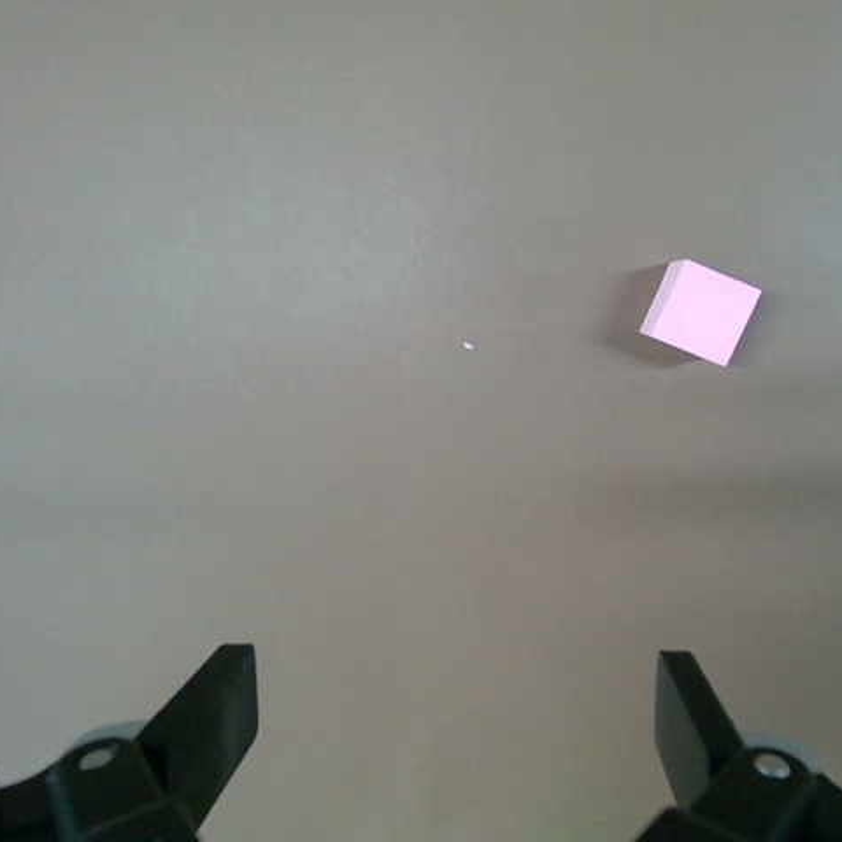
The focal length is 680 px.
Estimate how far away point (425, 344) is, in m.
0.57
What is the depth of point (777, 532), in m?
0.58
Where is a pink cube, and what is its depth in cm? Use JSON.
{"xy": [702, 307], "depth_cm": 48.7}
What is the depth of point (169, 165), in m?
0.56
